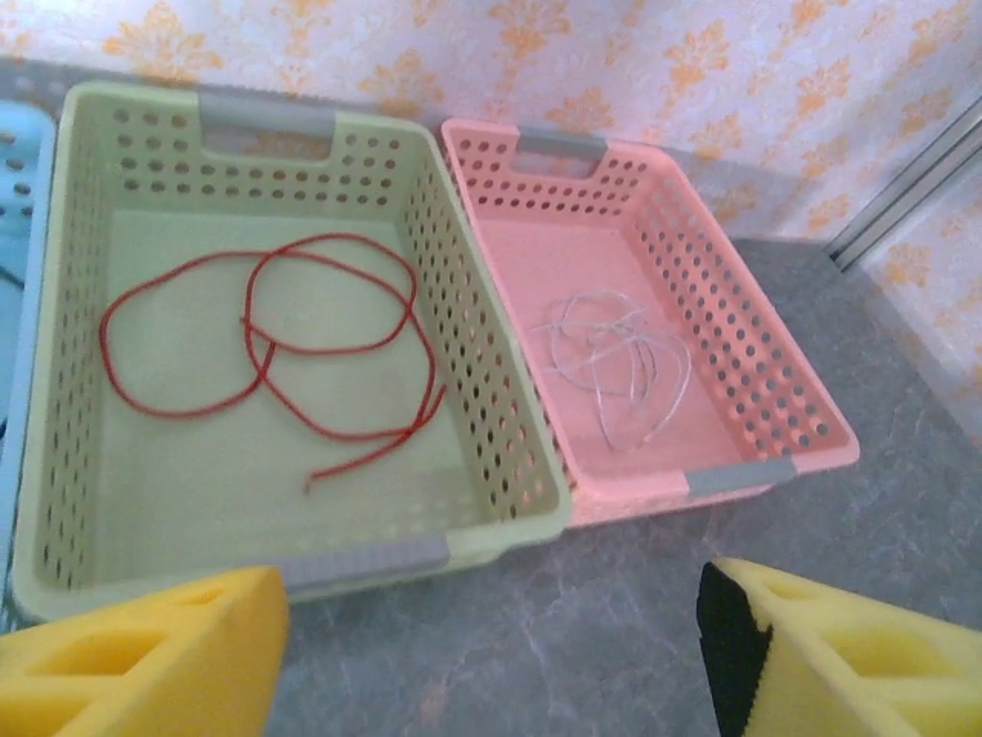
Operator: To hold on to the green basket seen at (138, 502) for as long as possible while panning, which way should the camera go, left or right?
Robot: Left.
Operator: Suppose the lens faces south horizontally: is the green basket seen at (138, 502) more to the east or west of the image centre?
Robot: East.
